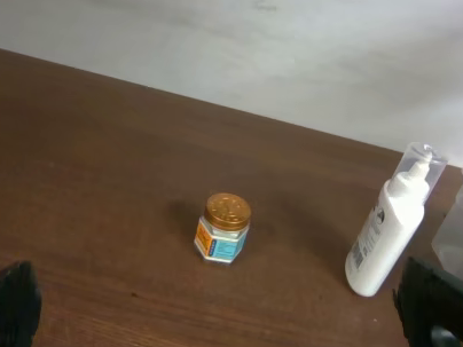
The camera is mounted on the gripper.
For the fingers to line up with the white bottle seen at 395,217, the hand should shift 13.1 cm right.
Distance from the fingertips to the small gold-lidded jar seen at 222,228: 21.0 cm.
In the gripper's forward direction, the gap from the tips to the white bottle seen at 395,217 measures 15.8 cm.
